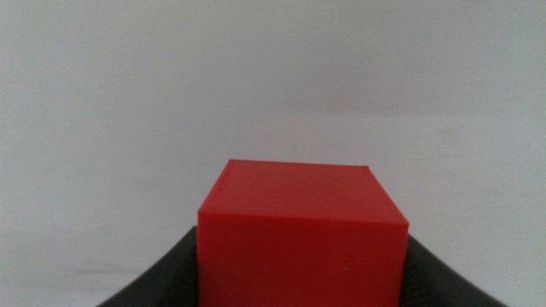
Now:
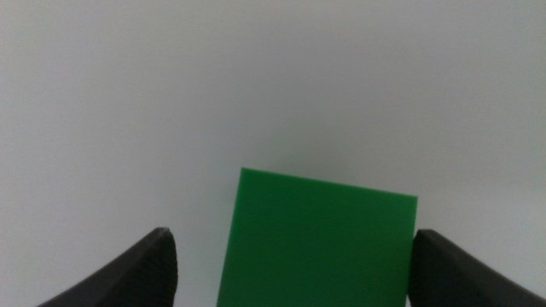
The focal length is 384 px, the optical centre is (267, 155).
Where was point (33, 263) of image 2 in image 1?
out of view
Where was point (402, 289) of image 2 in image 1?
moved
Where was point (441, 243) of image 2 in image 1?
on the gripper
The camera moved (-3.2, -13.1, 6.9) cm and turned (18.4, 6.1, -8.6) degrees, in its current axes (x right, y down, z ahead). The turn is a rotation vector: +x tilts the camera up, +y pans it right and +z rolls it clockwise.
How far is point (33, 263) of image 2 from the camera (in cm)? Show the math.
Same point in image 1: out of view, so can't triangulate
Depth ≈ 15.2 cm
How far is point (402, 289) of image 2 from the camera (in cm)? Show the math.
Same point in image 1: it moved, so can't triangulate
Depth ≈ 11.0 cm
